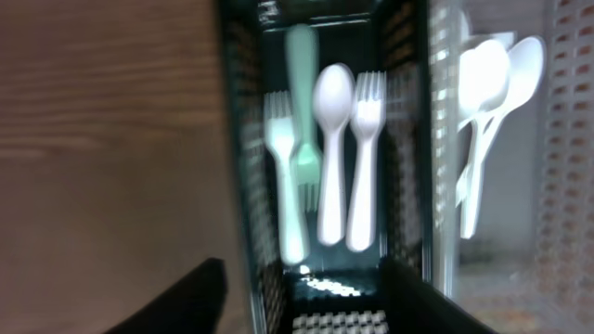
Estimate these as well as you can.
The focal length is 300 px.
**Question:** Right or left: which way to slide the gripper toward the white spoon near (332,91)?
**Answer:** Right, I think.

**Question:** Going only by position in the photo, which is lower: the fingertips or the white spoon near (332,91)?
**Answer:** The fingertips are lower in the photo.

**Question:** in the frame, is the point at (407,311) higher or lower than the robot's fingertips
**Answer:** In the frame, the point at (407,311) appears lower than the robot's fingertips.

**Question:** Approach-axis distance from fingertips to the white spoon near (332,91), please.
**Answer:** Estimated 0.195 metres.

